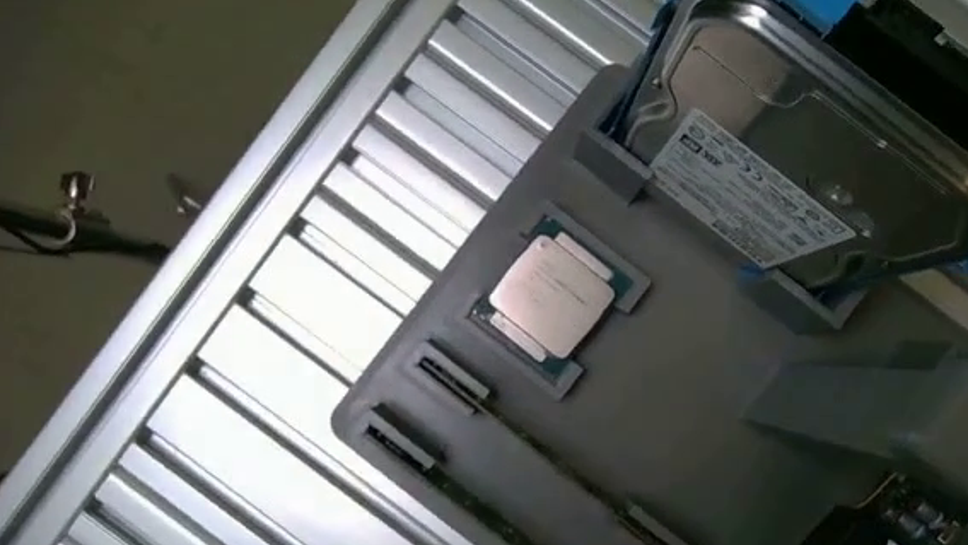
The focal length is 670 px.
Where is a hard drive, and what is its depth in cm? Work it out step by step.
Pixel: (775, 144)
Edges: (658, 50), (931, 263)
Apparent size = sqrt((931 - 658)^2 + (263 - 50)^2) = 346 px
Real size: about 9.8 cm
Depth = focal length * real size / apparent size = 670 * 9.8 / 346 = 19.0 cm
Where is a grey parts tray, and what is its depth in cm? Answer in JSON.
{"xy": [542, 460], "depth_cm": 29.5}
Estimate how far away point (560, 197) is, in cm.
29.7
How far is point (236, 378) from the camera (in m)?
0.306
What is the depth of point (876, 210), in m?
0.180
